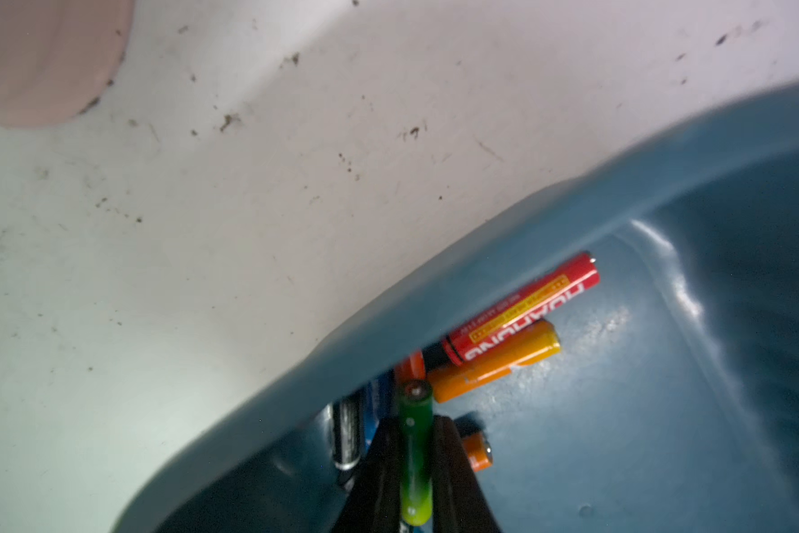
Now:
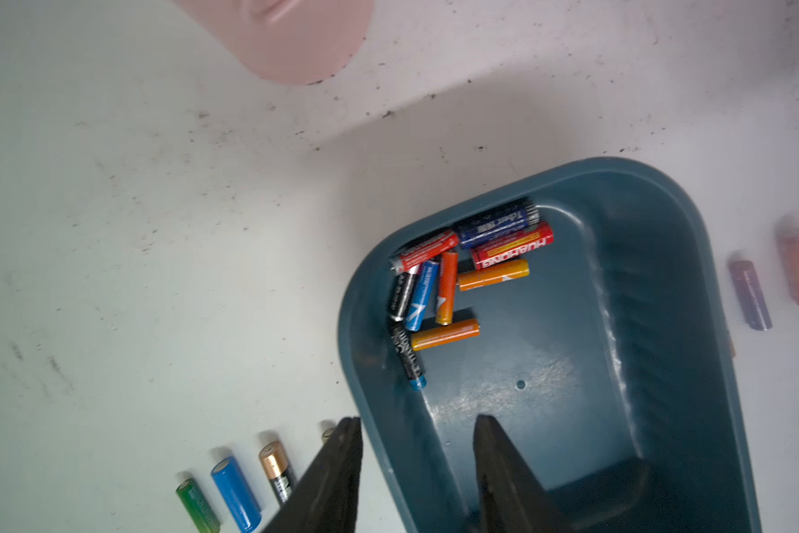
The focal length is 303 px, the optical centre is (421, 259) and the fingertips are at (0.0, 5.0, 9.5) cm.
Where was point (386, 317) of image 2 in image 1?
[330, 466]
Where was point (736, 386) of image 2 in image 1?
out of view
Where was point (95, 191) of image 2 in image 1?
out of view
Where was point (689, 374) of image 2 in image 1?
out of view
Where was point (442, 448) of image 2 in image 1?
out of view
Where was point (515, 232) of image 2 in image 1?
[520, 290]
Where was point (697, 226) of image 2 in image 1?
out of view
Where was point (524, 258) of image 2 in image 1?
[544, 325]
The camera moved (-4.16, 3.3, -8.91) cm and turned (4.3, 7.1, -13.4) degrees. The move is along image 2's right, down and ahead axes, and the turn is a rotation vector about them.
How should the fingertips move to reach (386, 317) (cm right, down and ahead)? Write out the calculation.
Same point in image 1: (330, 466)
Lens distortion: small
Without the rotation = (330, 466) rotated by (-4.3, -7.1, 13.4) degrees = (226, 480)
Parallax in y = 480 - 317 = 163 px
Pixels from centre = 480 - 259 = 221 px
Depth = (focal length · move down - pixels from centre · move ahead) / parallax = (303 · 3.3 - 221 · (-8.91)) / 163 = (999.9 - (-1969.11)) / 163 = 2969.01 / 163 = 18.2 cm
Right of the camera ≈ -2.1 cm
Down from the camera ≈ 3.2 cm
From the fingertips = (right, down, depth) - fingertips = (-2.1, 3.2, 18.2) - (0.0, 5.0, 9.5) = (-2.1, -1.8, 8.7) cm
Would the fingertips close on that exact spot? no
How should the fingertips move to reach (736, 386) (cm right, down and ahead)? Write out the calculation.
Same point in image 1: out of view, so can't triangulate
Depth ≈ 14.3 cm
Right of the camera ≈ 15.0 cm
Down from the camera ≈ 5.6 cm
From the fingertips = (right, down, depth) - fingertips = (15.0, 5.6, 14.3) - (0.0, 5.0, 9.5) = (15.0, 0.6, 4.8) cm
Would the fingertips close on that exact spot? no
